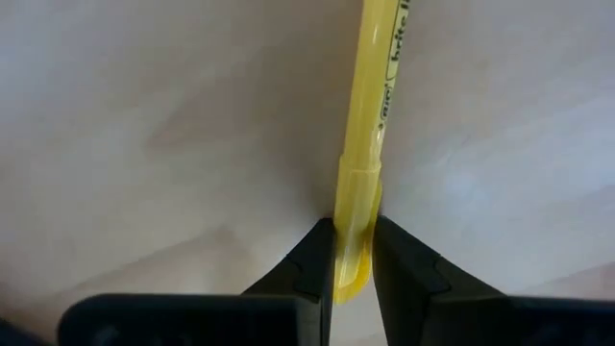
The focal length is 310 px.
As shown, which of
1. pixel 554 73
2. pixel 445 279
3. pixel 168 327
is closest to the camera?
pixel 168 327

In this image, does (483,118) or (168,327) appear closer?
(168,327)

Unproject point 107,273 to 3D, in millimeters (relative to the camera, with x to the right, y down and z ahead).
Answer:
(-76, 36, 116)

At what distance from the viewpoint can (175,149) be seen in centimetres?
9.1

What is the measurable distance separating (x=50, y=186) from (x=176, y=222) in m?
0.04

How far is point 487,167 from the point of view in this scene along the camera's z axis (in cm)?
10.0

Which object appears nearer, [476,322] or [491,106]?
[476,322]

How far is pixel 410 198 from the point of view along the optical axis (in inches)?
4.13

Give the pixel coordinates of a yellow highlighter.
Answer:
[366, 144]

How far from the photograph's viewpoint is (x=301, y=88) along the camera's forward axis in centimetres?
8.4

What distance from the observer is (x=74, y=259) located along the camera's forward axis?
0.365ft

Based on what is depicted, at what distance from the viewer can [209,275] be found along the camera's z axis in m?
0.12

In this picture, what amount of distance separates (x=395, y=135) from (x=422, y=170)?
16 mm

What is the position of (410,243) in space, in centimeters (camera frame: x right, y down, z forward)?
(2.6, 1.7, 8.1)

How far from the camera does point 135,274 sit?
0.12 m

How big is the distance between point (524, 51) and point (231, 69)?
77 mm

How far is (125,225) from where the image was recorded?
0.342ft

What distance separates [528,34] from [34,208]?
15.3cm
